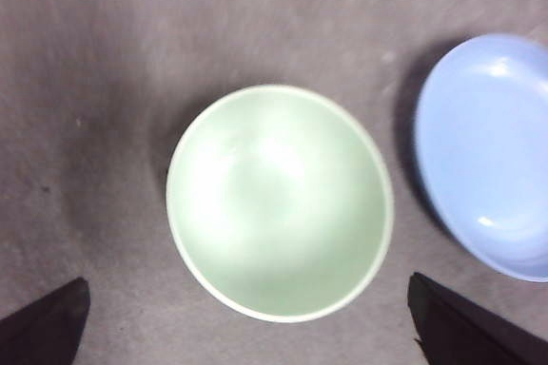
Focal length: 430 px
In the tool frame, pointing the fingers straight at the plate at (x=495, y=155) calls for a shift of 19.8 centimetres to the right and 3.1 centimetres down.
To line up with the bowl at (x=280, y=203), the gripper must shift right.
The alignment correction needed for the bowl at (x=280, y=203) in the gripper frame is 1.9 centimetres to the right and 4.7 centimetres down.
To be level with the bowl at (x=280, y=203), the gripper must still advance 17.2 centimetres.
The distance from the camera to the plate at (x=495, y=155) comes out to 35.4 centimetres.
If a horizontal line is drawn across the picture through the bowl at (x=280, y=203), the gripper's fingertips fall below it.
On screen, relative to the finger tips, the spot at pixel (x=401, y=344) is lower.
